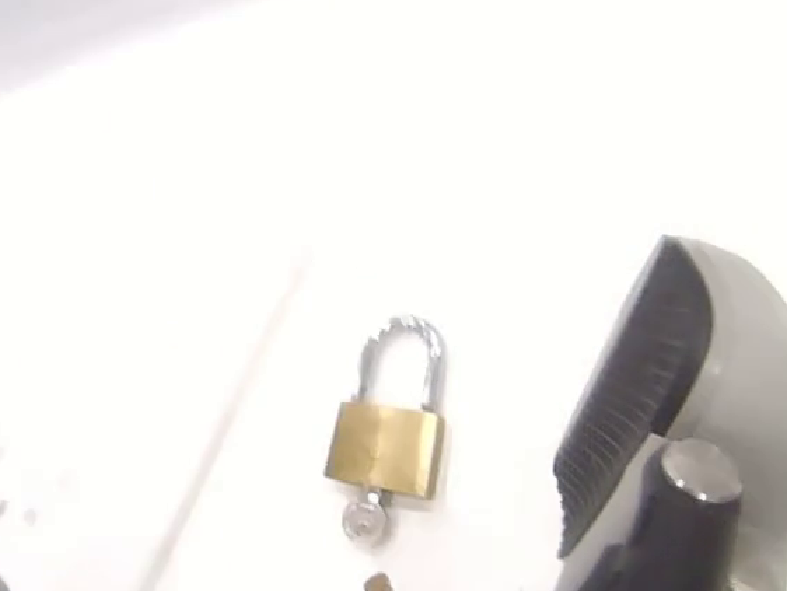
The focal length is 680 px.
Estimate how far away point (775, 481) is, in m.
0.08
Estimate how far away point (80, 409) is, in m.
0.36
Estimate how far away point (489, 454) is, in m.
0.26
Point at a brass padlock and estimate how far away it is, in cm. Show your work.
Pixel: (384, 446)
Endpoints: (367, 543), (412, 316)
Apparent size = √((412 − 367)² + (543 − 316)²) = 231 px
Real size ≈ 9.6 cm
Distance from the camera = focal length × real size ÷ apparent size = 680 × 9.6 ÷ 231 = 28.3 cm
